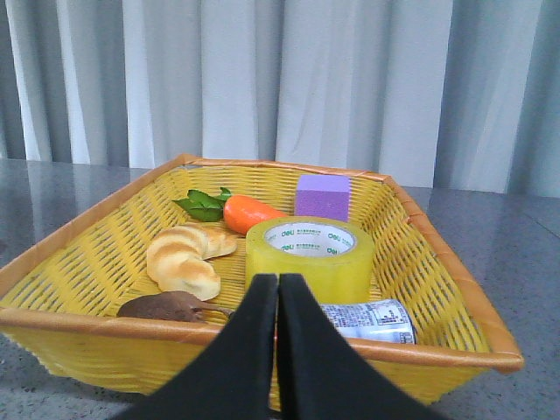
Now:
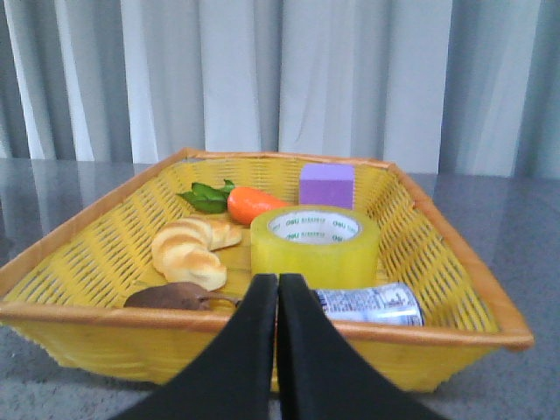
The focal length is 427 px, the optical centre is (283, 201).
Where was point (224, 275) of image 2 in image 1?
[218, 285]
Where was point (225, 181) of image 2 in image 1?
[221, 189]
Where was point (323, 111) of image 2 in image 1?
[321, 122]
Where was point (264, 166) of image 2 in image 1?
[261, 175]
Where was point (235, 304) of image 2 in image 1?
[229, 315]
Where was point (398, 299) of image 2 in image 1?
[391, 316]
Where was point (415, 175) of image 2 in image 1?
[410, 188]
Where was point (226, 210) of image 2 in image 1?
[221, 219]
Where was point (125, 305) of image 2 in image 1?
[118, 314]
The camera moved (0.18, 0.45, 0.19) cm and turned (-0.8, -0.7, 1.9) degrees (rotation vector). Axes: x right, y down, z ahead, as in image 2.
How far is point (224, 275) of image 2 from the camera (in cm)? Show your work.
Match in image 1: (218, 285)
Lens distortion: small
Without the rotation = (218, 285) rotated by (0.8, 0.7, -1.9) degrees = (226, 281)
Shift in y = 281 − 275 = 6 px, too small to triangulate
Depth by eye ≈ 35.1 cm
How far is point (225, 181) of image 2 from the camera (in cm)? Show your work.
Match in image 1: (221, 189)
Lens distortion: small
Without the rotation = (221, 189) rotated by (0.8, 0.7, -1.9) degrees = (226, 185)
Shift in y = 185 − 181 = 4 px, too small to triangulate
Depth by eye ≈ 53.2 cm
